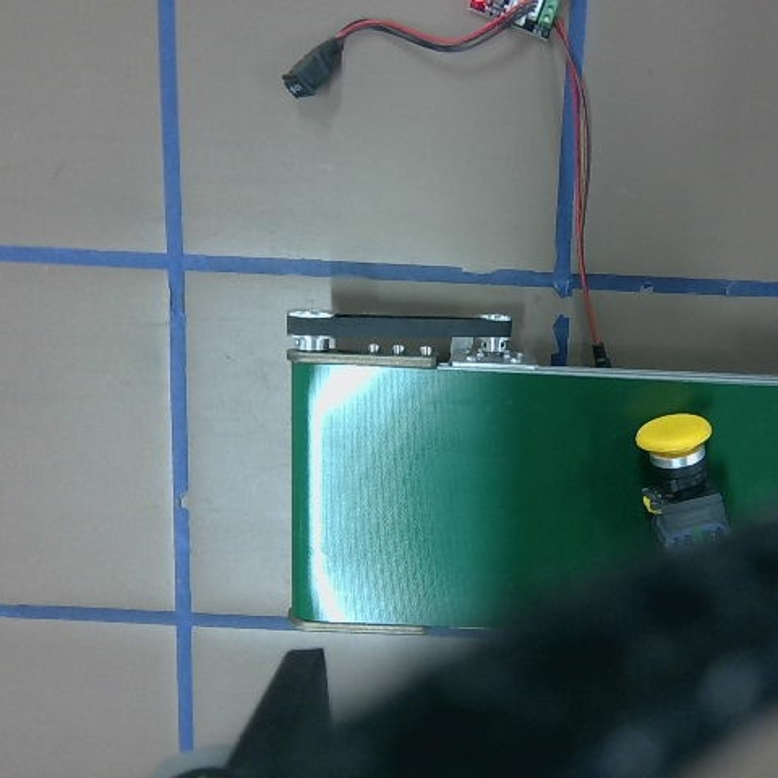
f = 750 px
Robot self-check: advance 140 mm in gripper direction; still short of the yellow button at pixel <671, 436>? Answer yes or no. Yes.
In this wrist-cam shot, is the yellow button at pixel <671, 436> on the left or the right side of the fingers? right
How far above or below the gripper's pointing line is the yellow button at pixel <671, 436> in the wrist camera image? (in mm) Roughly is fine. up: 6
